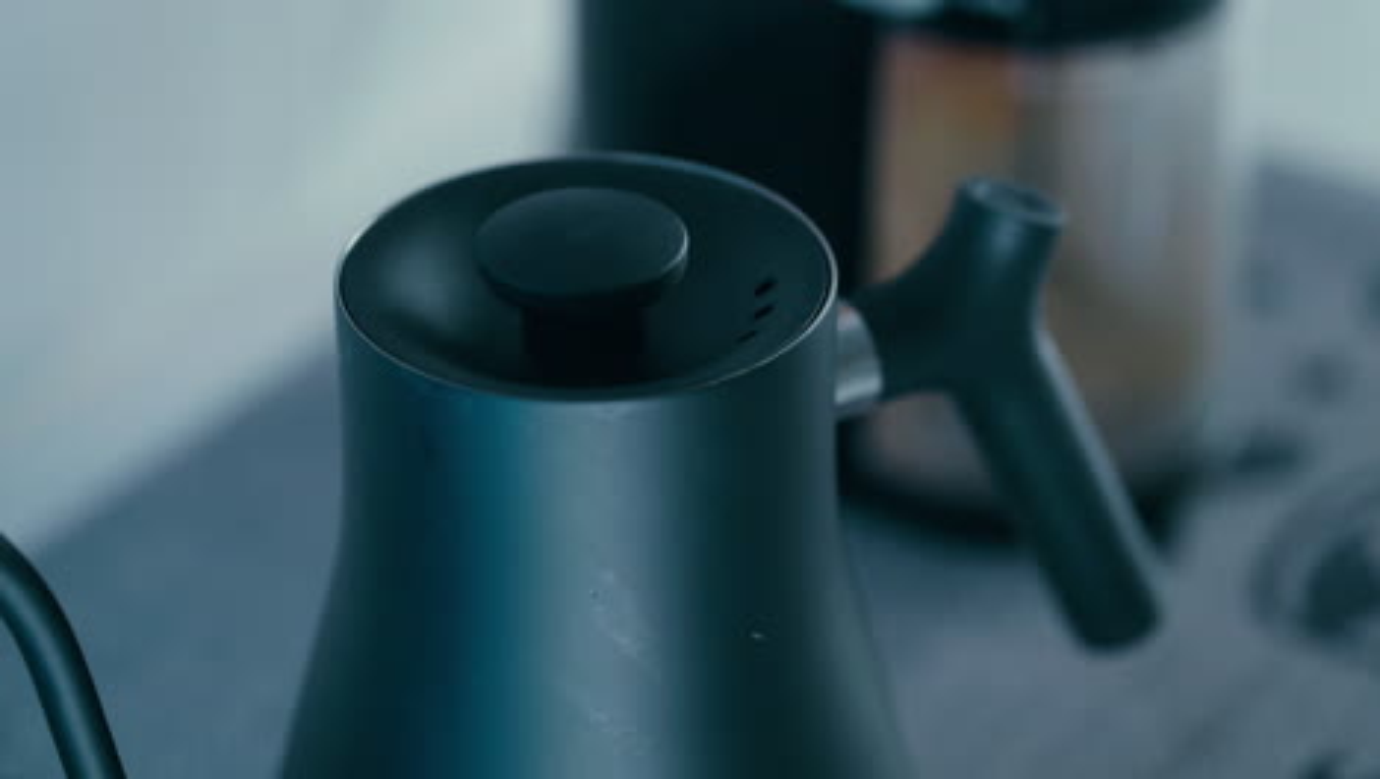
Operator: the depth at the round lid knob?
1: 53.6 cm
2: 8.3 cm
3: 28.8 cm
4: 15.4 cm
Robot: 1
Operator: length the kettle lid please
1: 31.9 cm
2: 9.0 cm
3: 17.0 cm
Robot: 2
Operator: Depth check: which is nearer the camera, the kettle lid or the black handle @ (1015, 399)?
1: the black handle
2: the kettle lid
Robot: 2
